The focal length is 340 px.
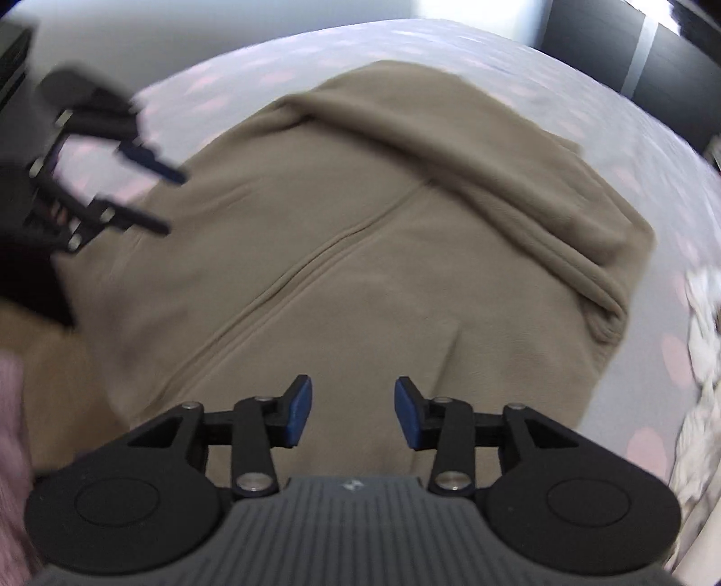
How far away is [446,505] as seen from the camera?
0.160 feet

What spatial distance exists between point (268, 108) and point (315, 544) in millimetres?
507

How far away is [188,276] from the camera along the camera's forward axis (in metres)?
0.296

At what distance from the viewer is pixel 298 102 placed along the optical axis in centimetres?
40.8

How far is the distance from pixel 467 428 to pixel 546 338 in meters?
0.236

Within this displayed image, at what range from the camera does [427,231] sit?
1.099 ft

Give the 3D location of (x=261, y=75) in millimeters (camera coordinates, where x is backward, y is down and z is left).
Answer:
(-603, -504, 210)

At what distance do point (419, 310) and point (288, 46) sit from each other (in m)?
0.913

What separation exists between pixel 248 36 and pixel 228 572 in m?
2.059

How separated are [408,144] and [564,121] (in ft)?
1.657

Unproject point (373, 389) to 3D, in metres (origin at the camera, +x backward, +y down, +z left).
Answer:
(-0.251, 0.065, -0.013)

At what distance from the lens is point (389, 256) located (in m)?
0.317

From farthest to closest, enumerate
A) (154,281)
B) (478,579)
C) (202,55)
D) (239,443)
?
(202,55) > (154,281) > (239,443) > (478,579)

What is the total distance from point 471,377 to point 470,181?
21.1cm

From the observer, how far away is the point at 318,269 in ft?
1.004

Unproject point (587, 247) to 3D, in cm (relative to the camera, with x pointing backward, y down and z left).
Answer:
(-29.7, -6.0, -24.6)

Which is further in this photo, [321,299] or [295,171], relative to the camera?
[295,171]

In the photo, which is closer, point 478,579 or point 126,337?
point 478,579

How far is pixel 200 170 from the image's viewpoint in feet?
1.193

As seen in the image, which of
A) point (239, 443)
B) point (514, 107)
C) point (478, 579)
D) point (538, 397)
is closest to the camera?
point (478, 579)

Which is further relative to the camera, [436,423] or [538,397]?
[538,397]

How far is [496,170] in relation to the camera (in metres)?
0.329

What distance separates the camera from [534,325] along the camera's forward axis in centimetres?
27.4
